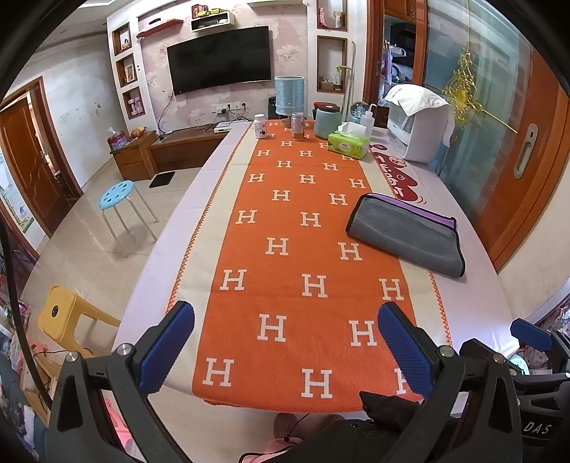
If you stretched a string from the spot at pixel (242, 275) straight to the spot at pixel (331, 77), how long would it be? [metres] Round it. Roughly 2.21 m.
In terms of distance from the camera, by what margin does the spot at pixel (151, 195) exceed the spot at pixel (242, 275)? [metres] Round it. Roughly 1.52 m.
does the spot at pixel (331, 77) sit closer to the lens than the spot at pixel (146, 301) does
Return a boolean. False
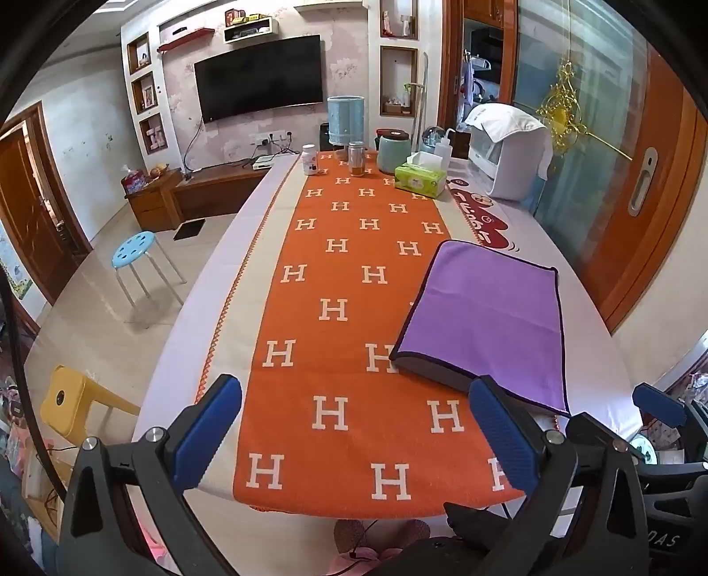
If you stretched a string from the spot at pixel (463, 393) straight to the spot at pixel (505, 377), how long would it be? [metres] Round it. Roughly 0.07 m.
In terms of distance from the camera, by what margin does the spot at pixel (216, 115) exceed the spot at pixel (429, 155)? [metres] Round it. Roughly 1.09 m.
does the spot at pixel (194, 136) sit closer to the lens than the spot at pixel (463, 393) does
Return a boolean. False
